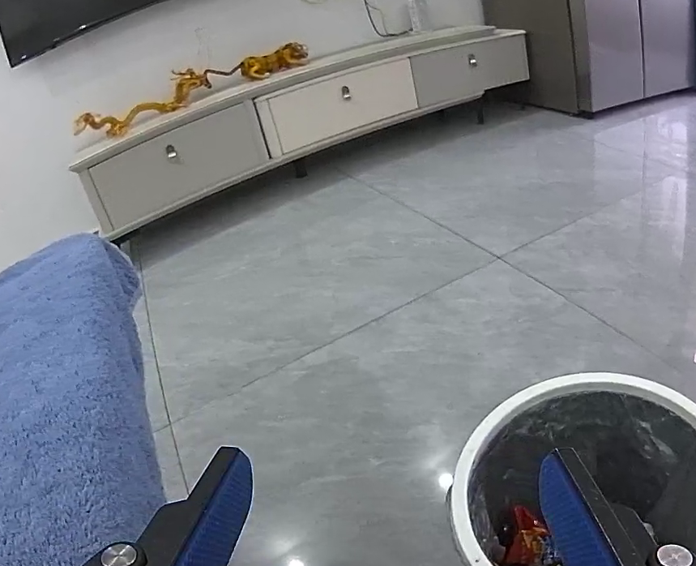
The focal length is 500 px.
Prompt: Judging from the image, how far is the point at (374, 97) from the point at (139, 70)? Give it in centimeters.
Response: It's about 87.2cm.

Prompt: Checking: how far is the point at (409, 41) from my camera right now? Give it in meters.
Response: About 1.790m from the camera.

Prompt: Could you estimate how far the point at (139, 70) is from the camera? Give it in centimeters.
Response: It's 159.5cm away.

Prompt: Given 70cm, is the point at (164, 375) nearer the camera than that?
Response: No.

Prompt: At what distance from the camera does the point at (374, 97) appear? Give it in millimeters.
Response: Close to 1735mm.

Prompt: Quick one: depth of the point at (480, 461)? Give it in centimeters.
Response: The depth is 38.6cm.

